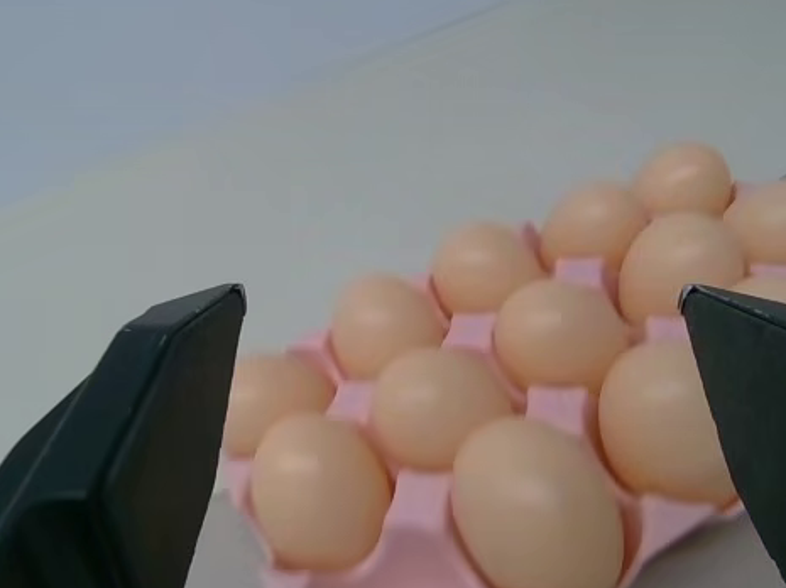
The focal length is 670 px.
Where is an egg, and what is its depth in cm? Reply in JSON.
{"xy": [536, 512], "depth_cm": 15.6}
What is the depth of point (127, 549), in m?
0.063
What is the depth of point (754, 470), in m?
0.085
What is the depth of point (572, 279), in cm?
21.5
